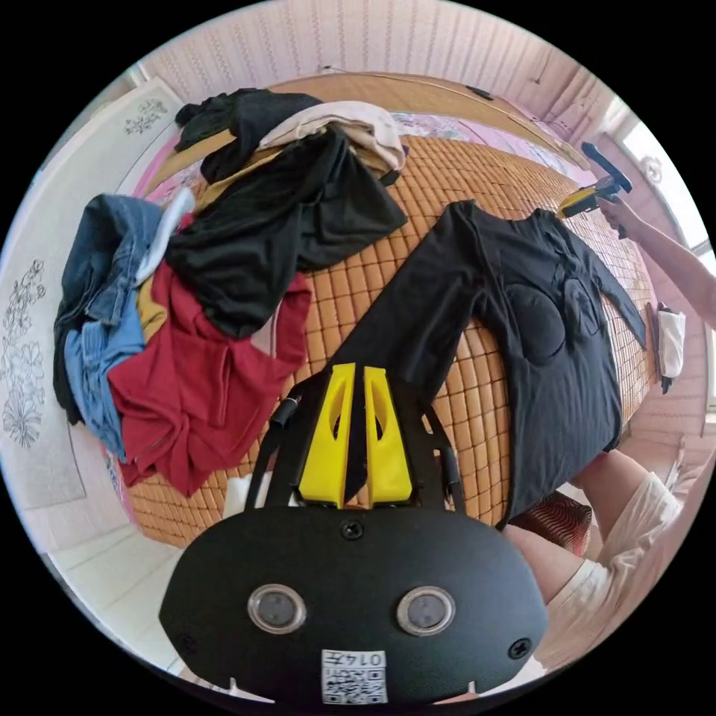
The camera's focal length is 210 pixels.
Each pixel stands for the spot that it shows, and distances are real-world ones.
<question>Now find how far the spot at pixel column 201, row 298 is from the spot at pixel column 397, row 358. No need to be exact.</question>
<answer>Roughly 0.30 metres.</answer>
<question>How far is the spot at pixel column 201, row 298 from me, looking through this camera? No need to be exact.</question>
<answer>About 0.25 metres.</answer>
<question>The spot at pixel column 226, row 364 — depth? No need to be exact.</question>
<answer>It's about 0.25 metres away.</answer>
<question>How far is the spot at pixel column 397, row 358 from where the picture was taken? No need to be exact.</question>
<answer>The spot at pixel column 397, row 358 sits about 0.27 metres away.</answer>
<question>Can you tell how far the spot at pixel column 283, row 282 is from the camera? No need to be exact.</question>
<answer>About 0.25 metres.</answer>
